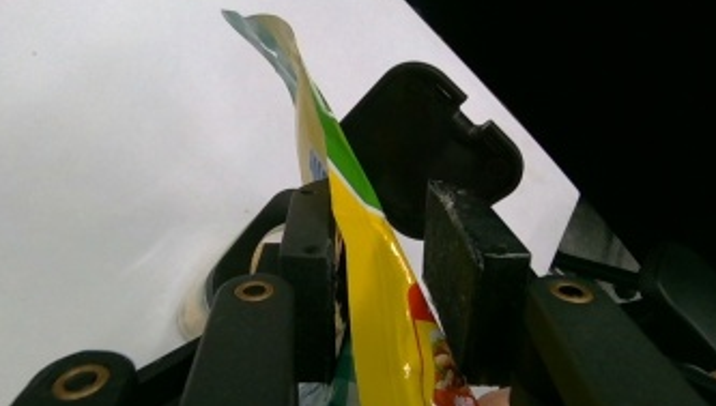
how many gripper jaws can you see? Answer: there are two gripper jaws.
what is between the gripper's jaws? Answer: a shiny yellow and green packet is between the jaws.
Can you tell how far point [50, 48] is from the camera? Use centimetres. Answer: 27.0 cm.
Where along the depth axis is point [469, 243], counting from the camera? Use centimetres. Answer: 8.1 cm.
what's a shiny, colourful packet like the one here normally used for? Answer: packaging food or snacks
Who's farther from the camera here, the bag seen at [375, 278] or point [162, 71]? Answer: Point [162, 71].
